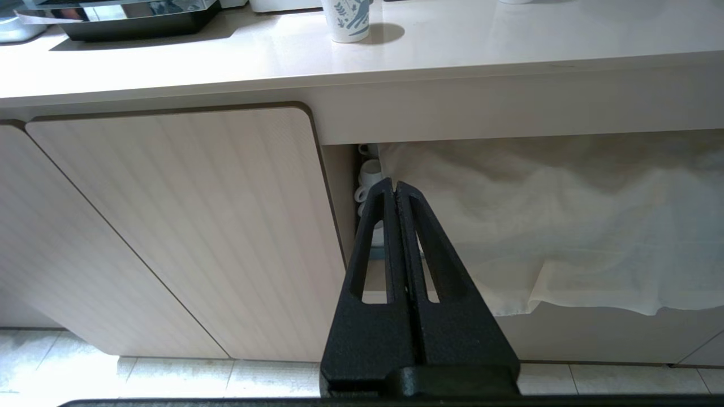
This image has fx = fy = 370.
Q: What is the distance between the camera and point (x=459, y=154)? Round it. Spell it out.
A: Seventy-seven centimetres
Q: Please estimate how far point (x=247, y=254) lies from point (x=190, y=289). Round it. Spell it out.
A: Twenty-two centimetres
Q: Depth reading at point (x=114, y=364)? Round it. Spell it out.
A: One hundred sixteen centimetres
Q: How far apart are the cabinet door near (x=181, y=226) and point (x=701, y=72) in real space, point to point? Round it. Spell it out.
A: Seventy-six centimetres
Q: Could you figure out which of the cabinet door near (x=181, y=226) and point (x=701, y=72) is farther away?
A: The cabinet door near (x=181, y=226)
